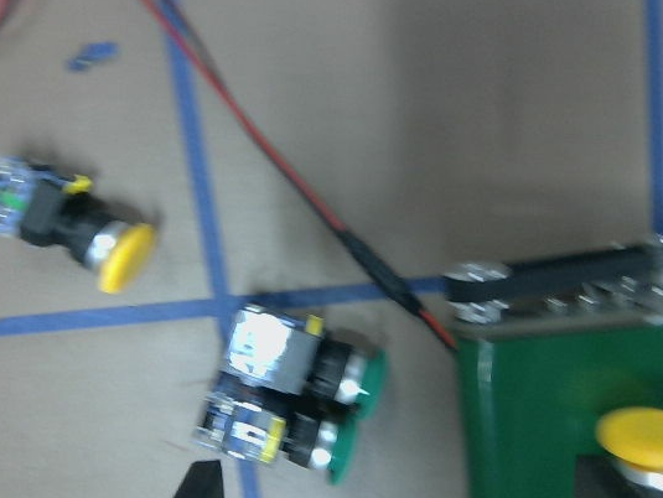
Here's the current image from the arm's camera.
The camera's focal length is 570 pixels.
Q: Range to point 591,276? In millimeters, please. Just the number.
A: 292
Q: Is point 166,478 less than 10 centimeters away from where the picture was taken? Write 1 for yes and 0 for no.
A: 0
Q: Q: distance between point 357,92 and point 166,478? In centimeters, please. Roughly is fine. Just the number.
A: 24
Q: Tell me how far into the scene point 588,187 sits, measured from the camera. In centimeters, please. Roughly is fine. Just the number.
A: 30
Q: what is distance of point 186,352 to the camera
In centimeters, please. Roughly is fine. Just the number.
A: 31
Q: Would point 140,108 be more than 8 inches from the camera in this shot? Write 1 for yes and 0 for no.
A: 1
